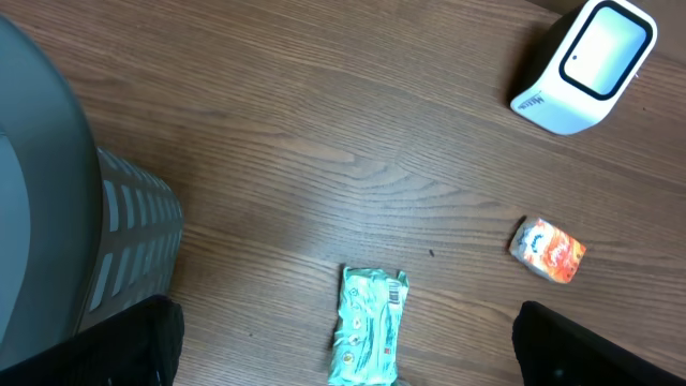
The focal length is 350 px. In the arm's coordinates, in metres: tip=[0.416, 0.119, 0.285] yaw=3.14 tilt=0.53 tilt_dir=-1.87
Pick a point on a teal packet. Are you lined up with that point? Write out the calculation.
Teal packet: at (372, 291)
Spot straight below the gripper: (298, 237)
Error right in the image ≈ 0.078 m
Error up in the image ≈ -0.056 m
Image right, in the arm's axes = (cos(yaw), sin(yaw)) = (cos(3.14), sin(3.14)) = (-1.000, 0.002)
Image up, in the arm's axes = (-sin(yaw), cos(yaw)) = (-0.002, -1.000)
Move = error right · image right + error up · image up = 0.078 · (-1.000, 0.002) + (-0.056) · (-0.002, -1.000) = (-0.078, 0.056) m
New position = tip + move = (0.416, 0.119) + (-0.078, 0.056) = (0.338, 0.175) m
Distance to move = √((-0.078)² + 0.056²) = 0.096 m
Lined up (within 0.02 m)? 0.096 ≥ 0.02, so no
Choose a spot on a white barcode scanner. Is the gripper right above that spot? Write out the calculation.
White barcode scanner: at (598, 42)
Spot straight below the gripper: (298, 237)
Error right in the image ≈ 0.301 m
Error up in the image ≈ 0.205 m
Image right, in the arm's axes = (cos(yaw), sin(yaw)) = (cos(3.14), sin(3.14)) = (-1.000, 0.002)
Image up, in the arm's axes = (-sin(yaw), cos(yaw)) = (-0.002, -1.000)
Move = error right · image right + error up · image up = 0.301 · (-1.000, 0.002) + 0.205 · (-0.002, -1.000) = (-0.301, -0.204) m
New position = tip + move = (0.416, 0.119) + (-0.301, -0.204) = (0.115, -0.085) m
Distance to move = √((-0.301)² + (-0.204)²) = 0.364 m
Lined up (within 0.02 m)? 0.364 ≥ 0.02, so no
